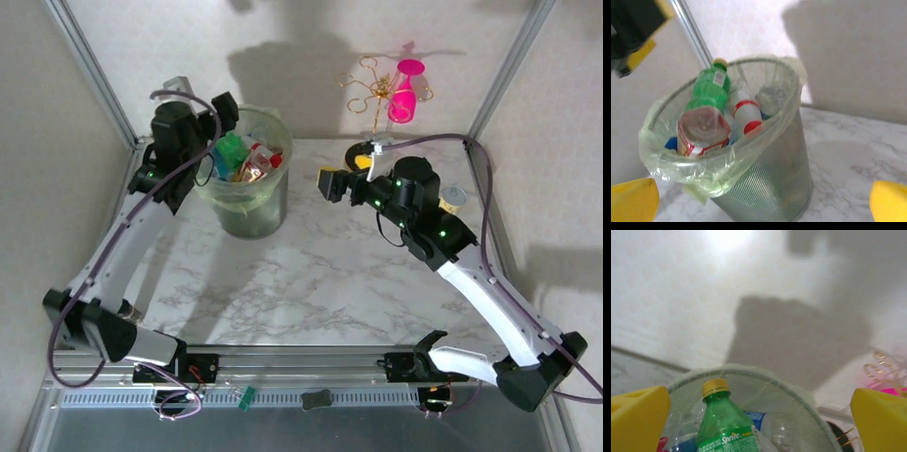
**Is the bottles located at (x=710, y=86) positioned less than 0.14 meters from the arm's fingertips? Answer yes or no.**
no

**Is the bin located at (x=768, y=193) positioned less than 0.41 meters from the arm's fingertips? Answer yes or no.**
yes

